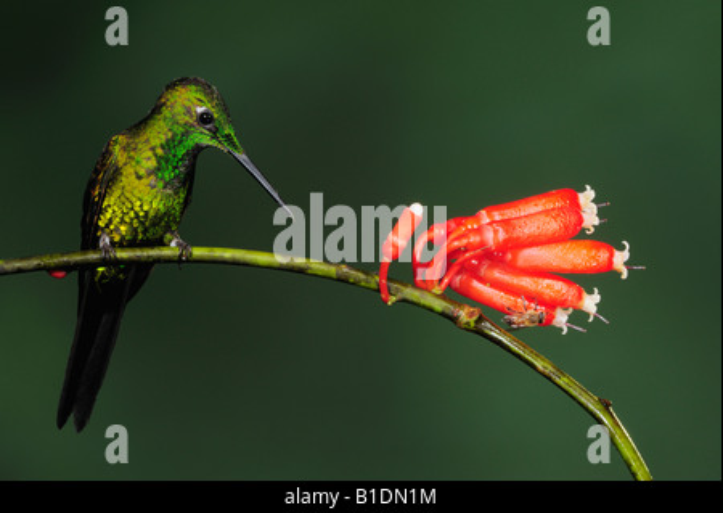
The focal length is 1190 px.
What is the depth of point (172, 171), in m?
0.408
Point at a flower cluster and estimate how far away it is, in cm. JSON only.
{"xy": [511, 258], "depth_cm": 33.0}
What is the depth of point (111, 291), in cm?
41.0
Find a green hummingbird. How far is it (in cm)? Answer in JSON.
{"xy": [138, 219], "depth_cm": 41.0}
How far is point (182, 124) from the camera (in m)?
0.387
